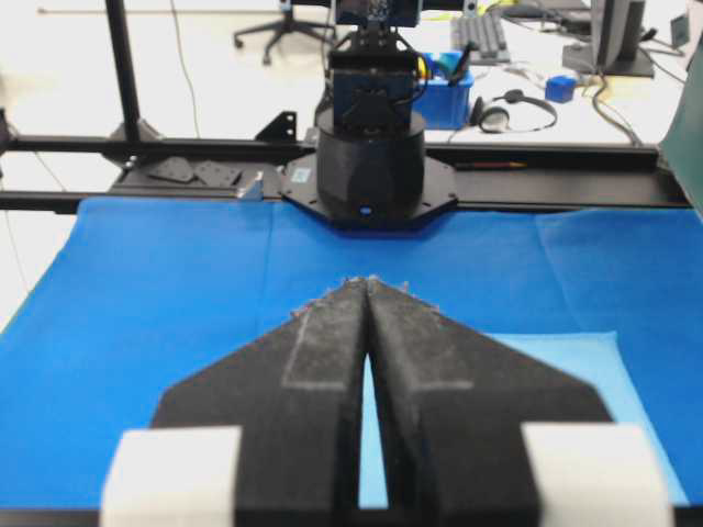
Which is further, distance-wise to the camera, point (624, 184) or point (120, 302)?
point (624, 184)

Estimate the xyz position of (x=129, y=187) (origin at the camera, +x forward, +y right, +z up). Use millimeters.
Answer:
(793, -242, 96)

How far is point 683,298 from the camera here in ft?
2.078

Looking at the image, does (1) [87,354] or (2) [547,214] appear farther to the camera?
(2) [547,214]

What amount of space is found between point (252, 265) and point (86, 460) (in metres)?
0.260

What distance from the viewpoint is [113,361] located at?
1.817 ft

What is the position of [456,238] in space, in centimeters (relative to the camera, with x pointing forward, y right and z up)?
(71.2, 10.9, 3.5)

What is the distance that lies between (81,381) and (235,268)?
18.8 centimetres

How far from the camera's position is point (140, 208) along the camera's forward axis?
0.771 metres

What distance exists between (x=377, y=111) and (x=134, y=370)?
0.311 metres

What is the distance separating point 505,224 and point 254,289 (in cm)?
27.4

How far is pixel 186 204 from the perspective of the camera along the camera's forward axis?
78.1 cm

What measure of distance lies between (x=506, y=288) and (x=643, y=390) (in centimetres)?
15.2

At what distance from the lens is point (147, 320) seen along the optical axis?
60.1 centimetres

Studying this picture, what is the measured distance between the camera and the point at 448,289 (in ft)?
2.085

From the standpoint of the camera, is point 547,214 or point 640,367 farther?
point 547,214

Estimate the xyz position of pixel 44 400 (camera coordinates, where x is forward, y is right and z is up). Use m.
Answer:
(0.516, -0.219, -0.092)

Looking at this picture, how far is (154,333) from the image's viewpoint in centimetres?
58.6

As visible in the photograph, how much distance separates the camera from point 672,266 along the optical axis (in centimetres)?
67.8

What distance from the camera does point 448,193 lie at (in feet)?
2.415

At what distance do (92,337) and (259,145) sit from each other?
35.6 centimetres
